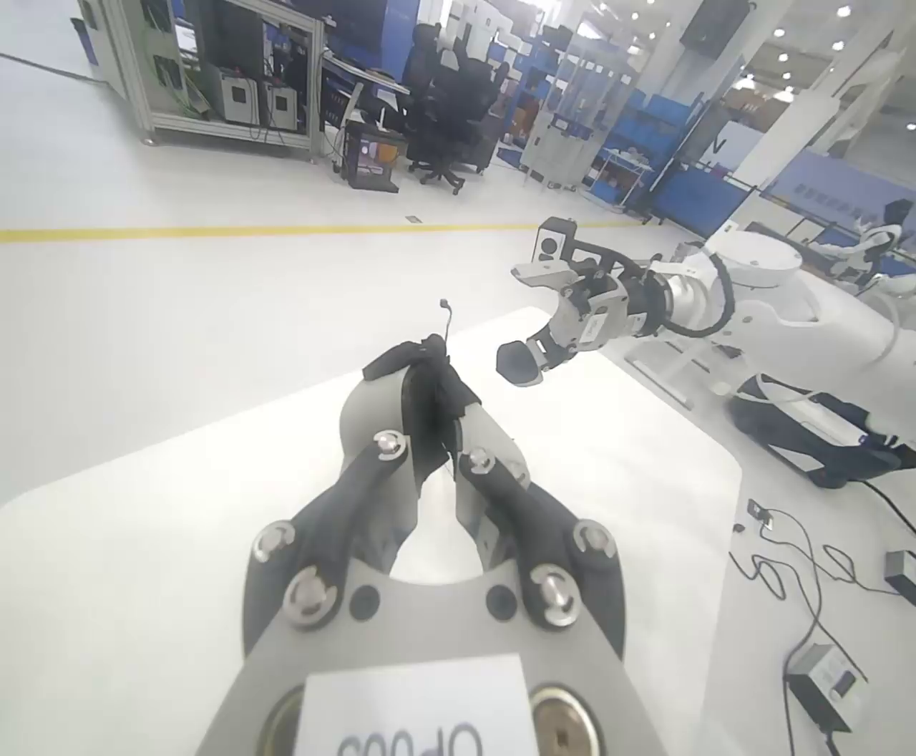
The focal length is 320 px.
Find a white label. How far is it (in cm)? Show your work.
Position in the image: (459, 707)
Endpoints: (303, 705), (528, 705)
Size in pixels = 528 - 303 = 225 px
Real size ~ 3.3 cm
Depth = focal length * real size / size in pixels = 320 * 3.3 / 225 = 4.7 cm
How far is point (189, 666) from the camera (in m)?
0.262
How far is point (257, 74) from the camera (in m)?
2.343
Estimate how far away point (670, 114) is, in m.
4.656
